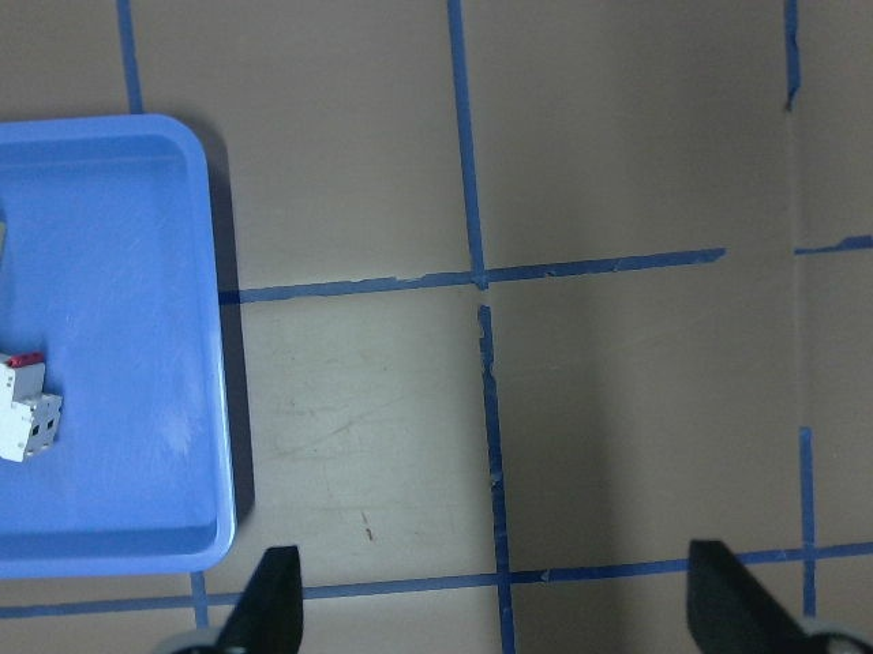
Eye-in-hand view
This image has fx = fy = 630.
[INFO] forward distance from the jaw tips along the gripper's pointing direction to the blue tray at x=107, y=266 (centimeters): 32
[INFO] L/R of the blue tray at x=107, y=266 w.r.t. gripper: left
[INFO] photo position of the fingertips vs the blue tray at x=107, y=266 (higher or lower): lower
